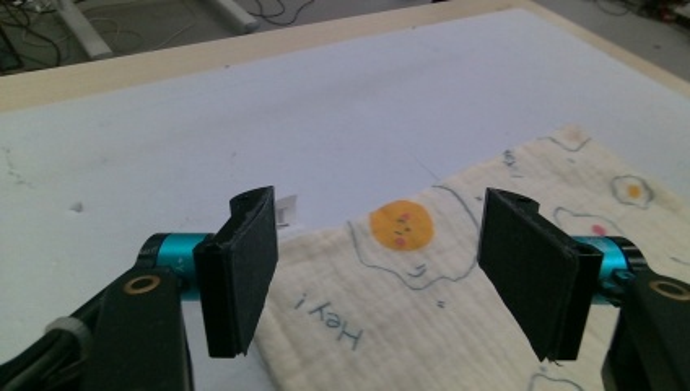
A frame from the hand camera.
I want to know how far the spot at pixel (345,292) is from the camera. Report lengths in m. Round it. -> 0.17
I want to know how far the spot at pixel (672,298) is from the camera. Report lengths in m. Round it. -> 0.06
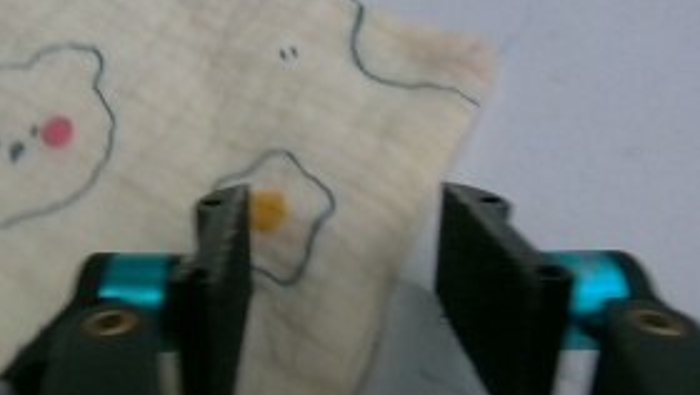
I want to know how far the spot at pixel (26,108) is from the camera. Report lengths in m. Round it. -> 0.12
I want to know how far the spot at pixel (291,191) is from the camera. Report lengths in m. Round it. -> 0.12
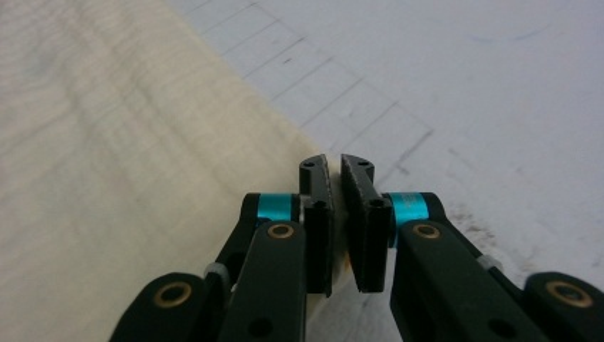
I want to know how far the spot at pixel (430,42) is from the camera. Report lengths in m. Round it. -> 0.15
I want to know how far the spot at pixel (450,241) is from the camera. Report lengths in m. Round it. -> 0.06
